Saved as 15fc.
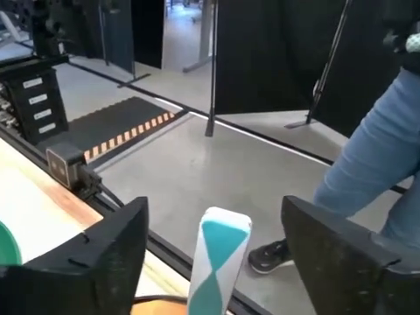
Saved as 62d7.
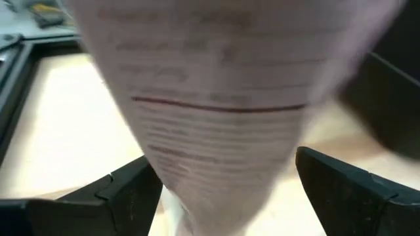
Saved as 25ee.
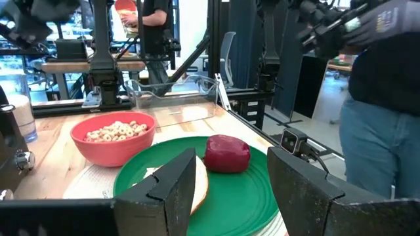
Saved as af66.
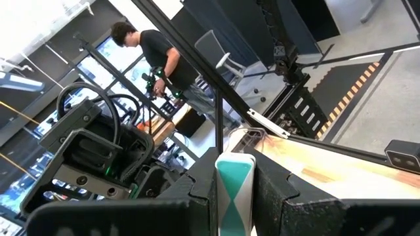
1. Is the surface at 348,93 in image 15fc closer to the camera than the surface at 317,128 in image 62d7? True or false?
False.
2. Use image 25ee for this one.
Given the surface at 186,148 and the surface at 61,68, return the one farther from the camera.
The surface at 61,68.
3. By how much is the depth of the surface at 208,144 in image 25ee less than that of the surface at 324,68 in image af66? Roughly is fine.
2.0 metres.
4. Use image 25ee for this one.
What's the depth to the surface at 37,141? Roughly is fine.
Roughly 0.5 metres.
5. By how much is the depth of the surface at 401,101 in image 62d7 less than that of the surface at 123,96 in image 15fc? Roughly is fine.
2.3 metres.
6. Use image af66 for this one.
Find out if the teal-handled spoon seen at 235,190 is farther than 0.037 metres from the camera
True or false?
True.
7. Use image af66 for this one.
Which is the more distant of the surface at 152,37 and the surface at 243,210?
The surface at 152,37.
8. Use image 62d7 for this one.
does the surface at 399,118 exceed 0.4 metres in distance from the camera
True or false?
False.
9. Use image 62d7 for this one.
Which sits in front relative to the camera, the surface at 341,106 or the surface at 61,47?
The surface at 341,106.
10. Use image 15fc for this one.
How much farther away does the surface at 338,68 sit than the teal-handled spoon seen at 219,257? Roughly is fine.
Roughly 1.9 metres.
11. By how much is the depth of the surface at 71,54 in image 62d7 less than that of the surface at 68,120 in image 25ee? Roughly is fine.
0.3 metres.
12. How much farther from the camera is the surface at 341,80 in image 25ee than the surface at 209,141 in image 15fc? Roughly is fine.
1.6 metres.
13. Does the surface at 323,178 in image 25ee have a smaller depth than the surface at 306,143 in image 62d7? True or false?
True.
